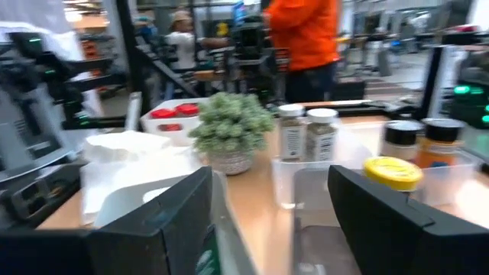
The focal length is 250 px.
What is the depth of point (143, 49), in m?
0.730
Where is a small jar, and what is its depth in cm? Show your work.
Pixel: (322, 127)
Edges: (306, 134), (334, 135)
Size in the image = √((334 − 306)² + (135 − 134)²) = 28 px
Physical size ≈ 5.1 cm
Distance from the camera = focal length × physical size / size in the image = 250 × 5.1 / 28 = 45.5 cm
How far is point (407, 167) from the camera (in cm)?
24.4
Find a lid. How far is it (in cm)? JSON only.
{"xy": [390, 170], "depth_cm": 24.1}
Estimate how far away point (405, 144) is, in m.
0.340
